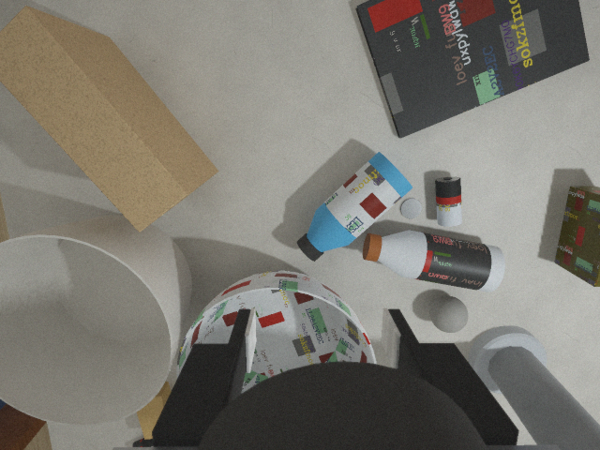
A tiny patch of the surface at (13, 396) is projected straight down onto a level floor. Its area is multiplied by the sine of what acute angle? Roughly 4°.
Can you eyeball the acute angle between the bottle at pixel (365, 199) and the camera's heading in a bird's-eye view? Roughly 45°.
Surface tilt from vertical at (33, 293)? Roughly 9°.
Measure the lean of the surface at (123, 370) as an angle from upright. Roughly 8°.
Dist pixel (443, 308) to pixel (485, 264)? Roughly 7.1 cm.
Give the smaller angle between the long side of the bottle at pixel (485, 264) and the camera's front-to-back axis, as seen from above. Roughly 80°.
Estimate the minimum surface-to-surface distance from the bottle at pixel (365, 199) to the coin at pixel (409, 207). Roughly 2.2 cm.
